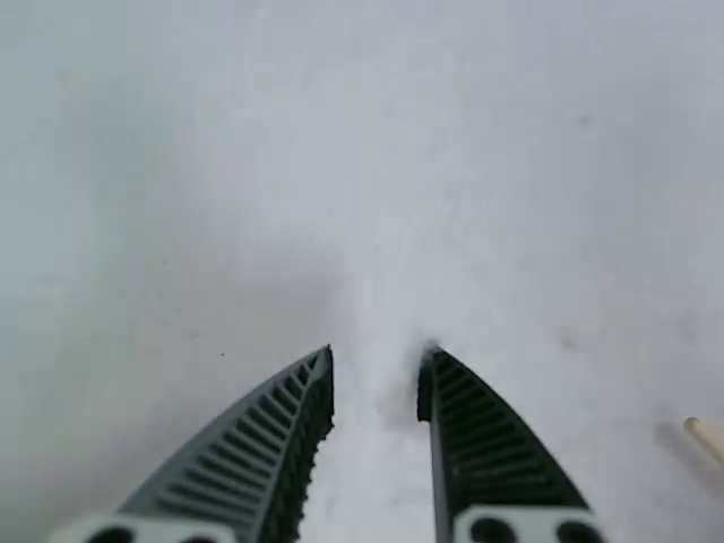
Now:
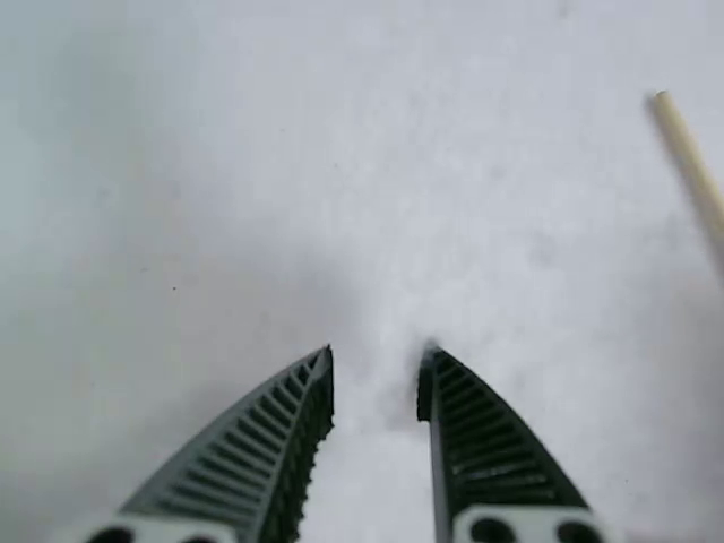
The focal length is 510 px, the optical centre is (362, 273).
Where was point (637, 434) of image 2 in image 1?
[663, 519]
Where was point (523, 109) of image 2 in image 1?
[550, 203]
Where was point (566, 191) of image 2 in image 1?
[591, 280]
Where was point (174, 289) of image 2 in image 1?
[223, 354]
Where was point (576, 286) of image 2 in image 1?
[602, 370]
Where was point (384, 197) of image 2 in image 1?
[421, 277]
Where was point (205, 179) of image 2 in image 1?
[257, 254]
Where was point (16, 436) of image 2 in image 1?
[63, 491]
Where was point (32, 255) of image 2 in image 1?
[94, 317]
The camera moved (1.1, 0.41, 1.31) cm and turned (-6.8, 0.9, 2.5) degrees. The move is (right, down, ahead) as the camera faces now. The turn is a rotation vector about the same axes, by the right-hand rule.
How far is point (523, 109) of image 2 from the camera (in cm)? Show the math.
Same point in image 1: (550, 203)
Lens distortion: small
With the camera's turn undone = (550, 203) rotated by (6.8, -0.9, -2.5) degrees = (541, 132)
Shift in y = 132 - 109 = 23 px
Pixels from centre = 132 - 273 = -141 px
Depth = (focal length * move down - pixels from centre * move ahead) / shift = (510 * 0.41 - (-141) * 1.31) / 23 = (209.1 - (-184.71)) / 23 = 393.81 / 23 = 17.1 cm
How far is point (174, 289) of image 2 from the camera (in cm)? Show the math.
Same point in image 1: (223, 354)
Lens distortion: small
With the camera's turn undone = (223, 354) rotated by (6.8, -0.9, -2.5) degrees = (218, 299)
Shift in x = 218 - 174 = 44 px
Pixels from centre = 218 - 362 = -144 px
Depth = (focal length * move right - pixels from centre * move ahead) / shift = (510 * 1.1 - (-144) * 1.31) / 44 = (561 - (-188.64)) / 44 = 749.64 / 44 = 17.0 cm
